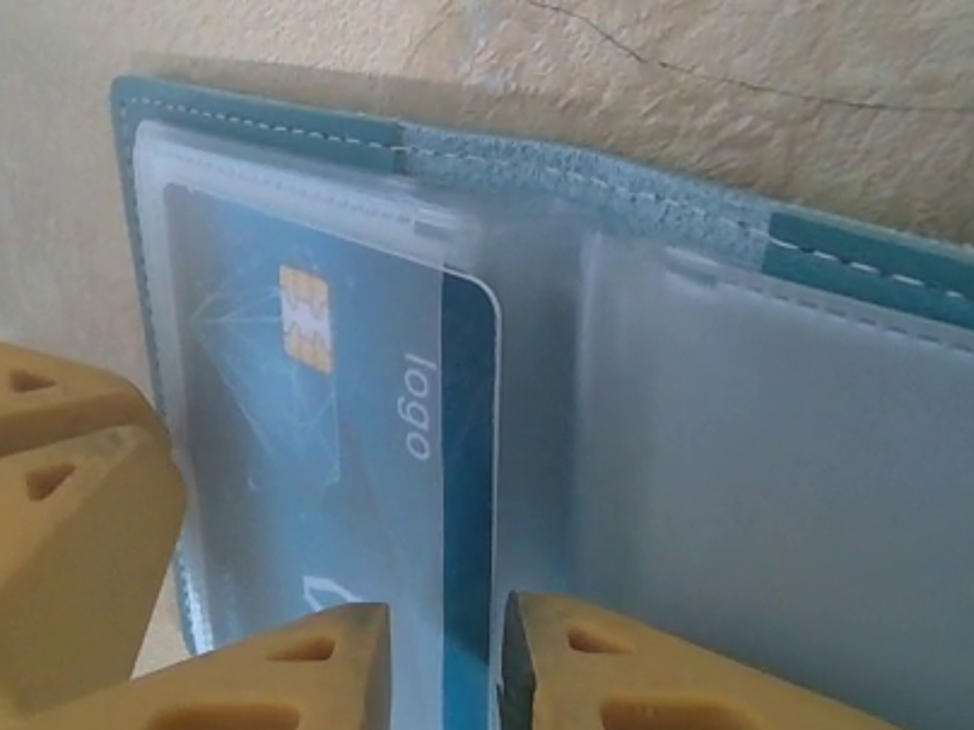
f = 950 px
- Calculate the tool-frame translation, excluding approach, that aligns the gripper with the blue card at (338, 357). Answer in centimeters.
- 1.2 centimeters left and 2.1 centimeters up.
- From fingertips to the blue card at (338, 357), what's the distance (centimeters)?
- ~3.1 centimeters.
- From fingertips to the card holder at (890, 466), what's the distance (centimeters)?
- ~4.5 centimeters.
